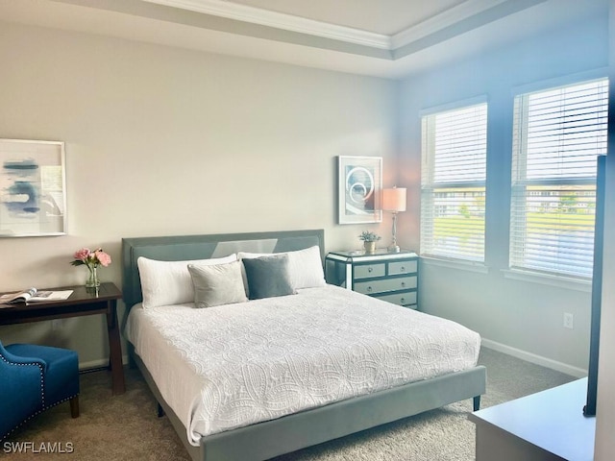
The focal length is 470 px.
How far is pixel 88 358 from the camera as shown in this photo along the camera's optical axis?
3881mm

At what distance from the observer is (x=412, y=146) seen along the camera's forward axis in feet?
17.1

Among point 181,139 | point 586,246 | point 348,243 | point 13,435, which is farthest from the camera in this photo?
point 348,243

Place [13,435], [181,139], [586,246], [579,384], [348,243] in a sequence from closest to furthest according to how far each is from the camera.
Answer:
[579,384]
[13,435]
[586,246]
[181,139]
[348,243]

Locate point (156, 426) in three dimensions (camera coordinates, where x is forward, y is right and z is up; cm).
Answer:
(290, -94, -122)

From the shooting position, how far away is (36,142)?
358 cm

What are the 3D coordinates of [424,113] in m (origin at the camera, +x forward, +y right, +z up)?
(5.01, 1.26, 1.26)

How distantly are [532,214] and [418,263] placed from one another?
144 centimetres

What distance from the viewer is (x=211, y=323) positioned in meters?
3.14

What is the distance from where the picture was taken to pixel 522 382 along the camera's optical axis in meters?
3.54

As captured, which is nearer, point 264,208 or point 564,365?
point 564,365

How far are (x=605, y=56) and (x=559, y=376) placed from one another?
2434 mm

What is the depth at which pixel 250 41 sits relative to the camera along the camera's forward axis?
395 centimetres

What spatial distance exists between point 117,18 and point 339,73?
2.31m

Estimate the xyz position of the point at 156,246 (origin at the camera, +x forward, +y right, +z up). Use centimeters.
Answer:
(394, -128, -13)

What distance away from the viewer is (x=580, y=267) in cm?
356

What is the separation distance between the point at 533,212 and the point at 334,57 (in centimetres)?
228

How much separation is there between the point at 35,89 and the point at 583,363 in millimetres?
4732

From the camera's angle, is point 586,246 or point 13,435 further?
point 586,246

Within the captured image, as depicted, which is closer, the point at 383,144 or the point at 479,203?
the point at 479,203

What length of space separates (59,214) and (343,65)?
9.77ft

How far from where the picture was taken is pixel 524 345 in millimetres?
4043

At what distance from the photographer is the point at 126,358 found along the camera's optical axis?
157 inches
